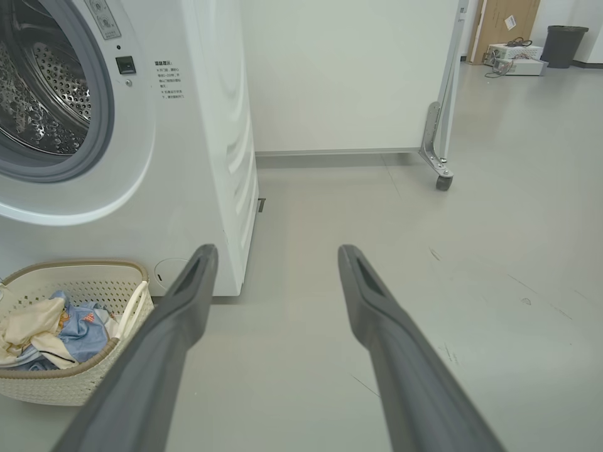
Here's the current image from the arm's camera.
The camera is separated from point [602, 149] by 1276 mm.
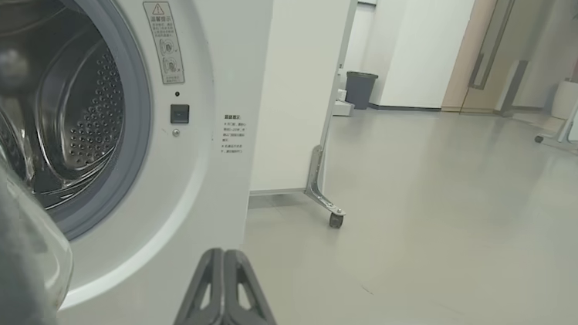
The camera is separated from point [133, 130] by 406 mm.
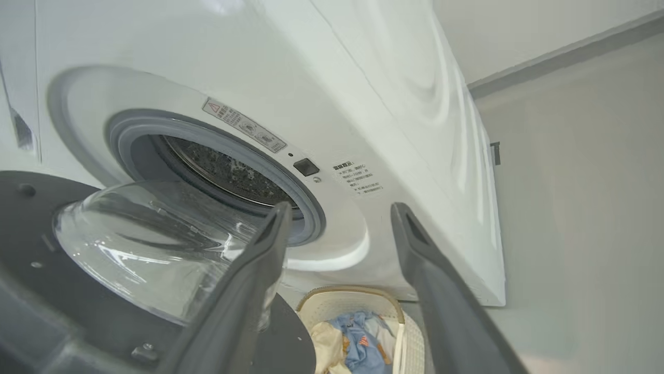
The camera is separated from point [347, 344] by 529 mm.
